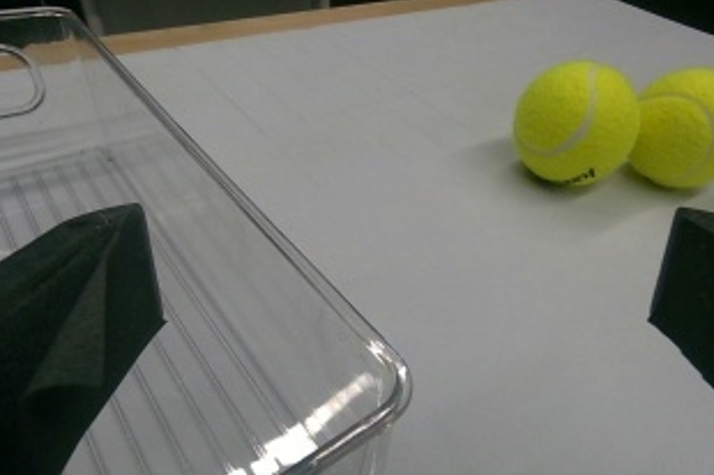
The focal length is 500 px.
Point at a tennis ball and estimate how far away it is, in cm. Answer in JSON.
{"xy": [576, 111], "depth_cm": 25.0}
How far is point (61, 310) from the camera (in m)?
0.06
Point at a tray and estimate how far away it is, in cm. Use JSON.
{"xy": [233, 441], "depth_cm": 16.0}
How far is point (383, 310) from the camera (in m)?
0.21
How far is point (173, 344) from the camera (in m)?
0.18
